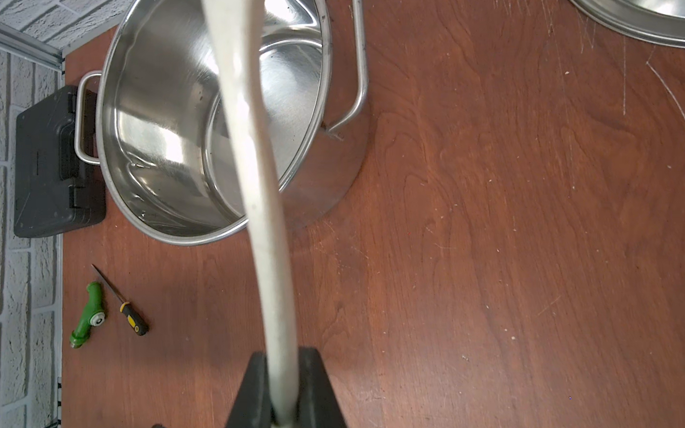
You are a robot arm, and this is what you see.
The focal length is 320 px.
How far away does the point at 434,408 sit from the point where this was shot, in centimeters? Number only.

35.7

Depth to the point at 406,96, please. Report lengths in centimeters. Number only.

37.9

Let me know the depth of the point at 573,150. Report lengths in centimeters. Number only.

33.9

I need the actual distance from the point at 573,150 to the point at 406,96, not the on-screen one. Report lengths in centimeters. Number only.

16.0

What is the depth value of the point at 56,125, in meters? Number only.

0.490

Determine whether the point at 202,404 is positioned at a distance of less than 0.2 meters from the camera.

no

